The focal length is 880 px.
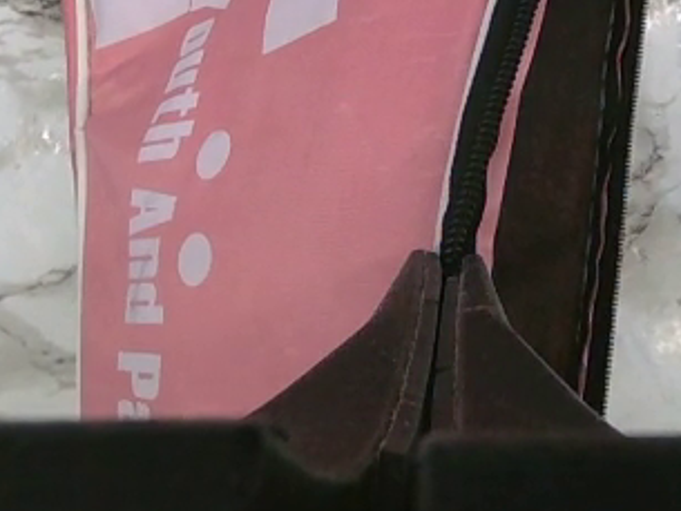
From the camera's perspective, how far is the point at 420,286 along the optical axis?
12.7 centimetres

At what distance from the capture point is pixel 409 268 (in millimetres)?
137

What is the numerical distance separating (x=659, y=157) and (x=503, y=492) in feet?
0.928

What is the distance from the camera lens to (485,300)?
0.394 ft

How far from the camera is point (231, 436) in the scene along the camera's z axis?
0.038 meters

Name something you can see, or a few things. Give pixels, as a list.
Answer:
- pink bag (280, 18)

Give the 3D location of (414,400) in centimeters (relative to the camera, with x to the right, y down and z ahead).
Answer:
(0.7, 1.4, 8.8)

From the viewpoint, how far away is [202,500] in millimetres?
36

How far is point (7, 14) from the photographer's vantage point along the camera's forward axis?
1.020 ft

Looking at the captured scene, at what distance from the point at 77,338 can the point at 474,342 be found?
244mm

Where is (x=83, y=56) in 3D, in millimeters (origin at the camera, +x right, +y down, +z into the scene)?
(-84, -66, 300)

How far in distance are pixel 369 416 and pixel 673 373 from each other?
248mm

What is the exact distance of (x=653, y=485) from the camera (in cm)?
3.2

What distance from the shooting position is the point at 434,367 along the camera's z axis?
0.322ft
